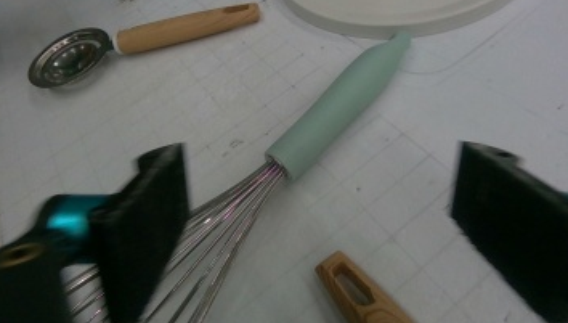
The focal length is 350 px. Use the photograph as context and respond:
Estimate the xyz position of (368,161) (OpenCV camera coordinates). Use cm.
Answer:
(4.8, 0.0, 19.8)

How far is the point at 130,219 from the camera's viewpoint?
69 mm

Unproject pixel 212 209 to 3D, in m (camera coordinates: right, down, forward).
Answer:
(-0.041, 0.027, 0.200)

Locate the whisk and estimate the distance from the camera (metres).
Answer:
(297, 156), 0.183 metres

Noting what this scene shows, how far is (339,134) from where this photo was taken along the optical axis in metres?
0.201

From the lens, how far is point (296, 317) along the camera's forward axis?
0.166 meters

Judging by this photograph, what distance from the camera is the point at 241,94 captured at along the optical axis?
0.805ft

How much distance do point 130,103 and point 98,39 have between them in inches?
3.31

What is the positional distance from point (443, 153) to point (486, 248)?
0.114 m

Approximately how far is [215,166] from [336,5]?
0.486ft

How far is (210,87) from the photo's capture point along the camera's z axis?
0.837 ft

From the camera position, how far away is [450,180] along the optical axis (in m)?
0.181

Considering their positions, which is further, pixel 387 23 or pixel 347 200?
pixel 387 23

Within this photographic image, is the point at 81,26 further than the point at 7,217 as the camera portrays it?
Yes

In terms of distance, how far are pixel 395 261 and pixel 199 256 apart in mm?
102

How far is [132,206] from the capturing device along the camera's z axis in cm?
7.0

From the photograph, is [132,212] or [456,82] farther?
[456,82]

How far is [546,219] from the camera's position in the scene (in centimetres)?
6.8
